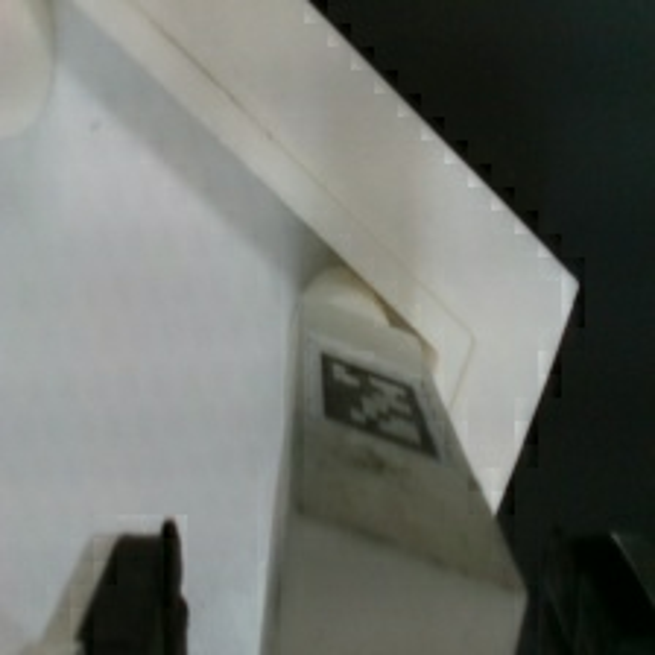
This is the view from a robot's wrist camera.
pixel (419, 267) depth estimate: 4.7 inches
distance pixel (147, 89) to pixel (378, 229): 2.9 inches
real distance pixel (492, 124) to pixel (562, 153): 0.9 inches
